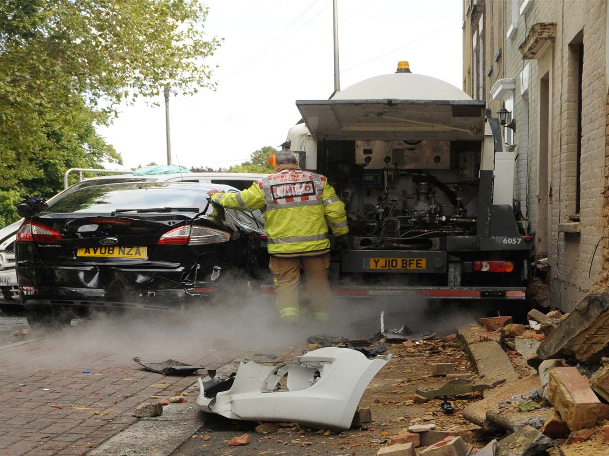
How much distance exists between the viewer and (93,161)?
177 feet

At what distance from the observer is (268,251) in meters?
7.76

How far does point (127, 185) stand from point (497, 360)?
4111 mm

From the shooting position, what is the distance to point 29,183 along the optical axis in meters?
49.6

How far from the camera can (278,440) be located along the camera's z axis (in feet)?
13.5

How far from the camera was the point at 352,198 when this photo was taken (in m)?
9.73

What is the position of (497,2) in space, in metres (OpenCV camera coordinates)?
(4.08, -4.77, 16.35)

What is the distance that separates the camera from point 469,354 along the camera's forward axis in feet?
21.1

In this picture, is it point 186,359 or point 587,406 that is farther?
point 186,359

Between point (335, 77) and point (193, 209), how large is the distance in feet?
57.3

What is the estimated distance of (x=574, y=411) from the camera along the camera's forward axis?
3237mm

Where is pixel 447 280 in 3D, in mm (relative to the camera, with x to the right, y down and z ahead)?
(1510, 553, 8186)

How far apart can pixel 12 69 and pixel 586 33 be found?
14247 mm

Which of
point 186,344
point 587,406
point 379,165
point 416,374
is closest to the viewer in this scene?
point 587,406

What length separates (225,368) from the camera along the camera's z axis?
19.7ft

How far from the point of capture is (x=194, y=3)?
903 inches

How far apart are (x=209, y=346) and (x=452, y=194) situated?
3918 millimetres

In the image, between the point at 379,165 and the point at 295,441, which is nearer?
the point at 295,441

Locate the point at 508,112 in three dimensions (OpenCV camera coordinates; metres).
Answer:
(3.59, -2.03, 13.60)

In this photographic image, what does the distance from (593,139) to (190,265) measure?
4.23 m

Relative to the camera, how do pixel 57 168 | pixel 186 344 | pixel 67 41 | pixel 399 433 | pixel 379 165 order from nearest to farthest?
pixel 399 433
pixel 186 344
pixel 379 165
pixel 67 41
pixel 57 168

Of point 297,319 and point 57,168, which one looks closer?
point 297,319

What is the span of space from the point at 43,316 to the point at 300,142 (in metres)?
3.94
